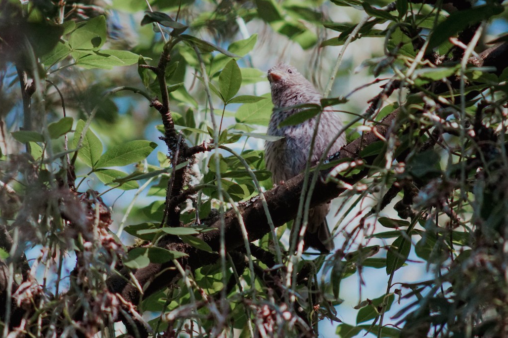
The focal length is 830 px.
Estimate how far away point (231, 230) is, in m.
0.618
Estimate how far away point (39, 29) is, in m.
0.551
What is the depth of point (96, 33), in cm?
62.7
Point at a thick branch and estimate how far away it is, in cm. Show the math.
Pixel: (250, 218)
Edges: (122, 294), (397, 111)
Apparent size = sqrt((397 - 122)^2 + (294 - 111)^2) = 330 px
Actual size: about 24.7 cm
Depth = focal length * actual size / apparent size = 830 * 24.7 / 330 = 62.1 cm
